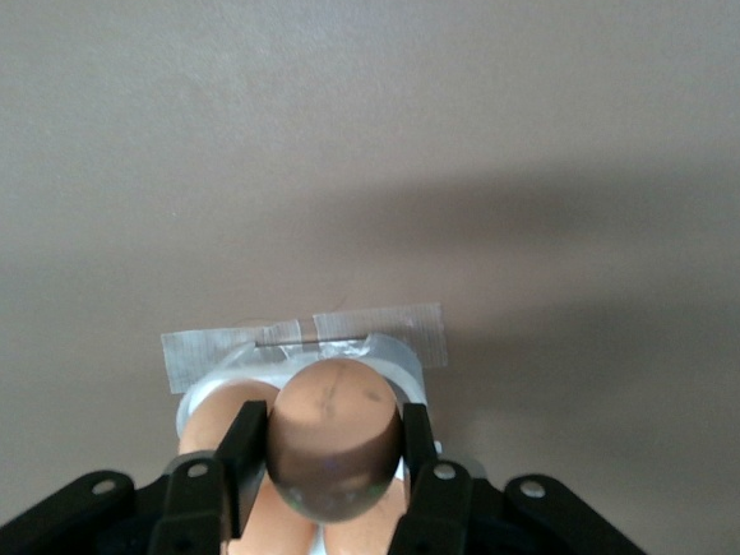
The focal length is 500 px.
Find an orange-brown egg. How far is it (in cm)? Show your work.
Location: (336, 428)
Edge pixels: (334, 359), (334, 521)
Apparent size = 521 - 359 = 162 px
True size: about 4.7 cm
Distance = focal length * true size / apparent size = 500 * 4.7 / 162 = 14.5 cm
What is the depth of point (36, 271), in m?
0.23
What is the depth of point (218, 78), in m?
0.20
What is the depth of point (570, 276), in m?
0.21
